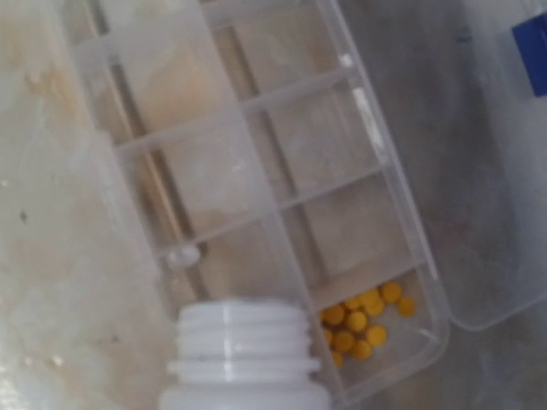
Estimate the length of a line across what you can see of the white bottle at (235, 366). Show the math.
Real size ≈ 2.9 cm
Edges: (169, 366), (318, 366)
Size in pixels = 318 - 169 = 149 px
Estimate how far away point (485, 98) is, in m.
0.141
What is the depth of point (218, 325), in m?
0.085
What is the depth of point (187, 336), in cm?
8.9
